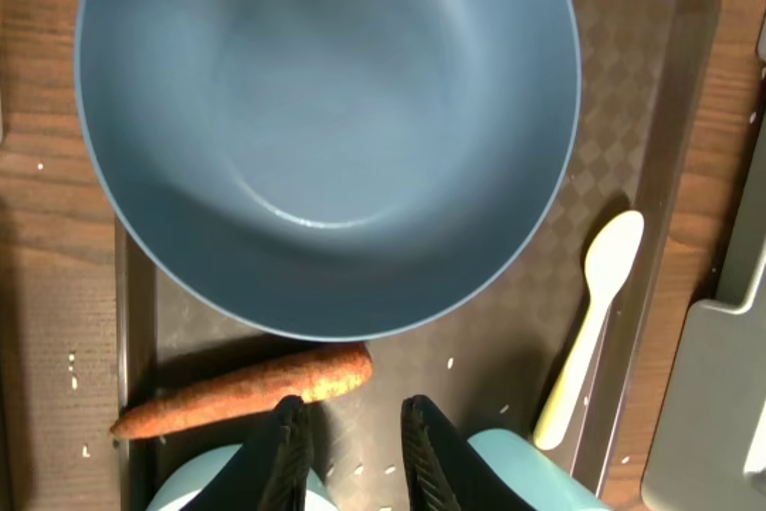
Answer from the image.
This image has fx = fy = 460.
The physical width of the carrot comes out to 2.1 cm.
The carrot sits 23.1 cm from the camera.
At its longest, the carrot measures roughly 12.9 cm.
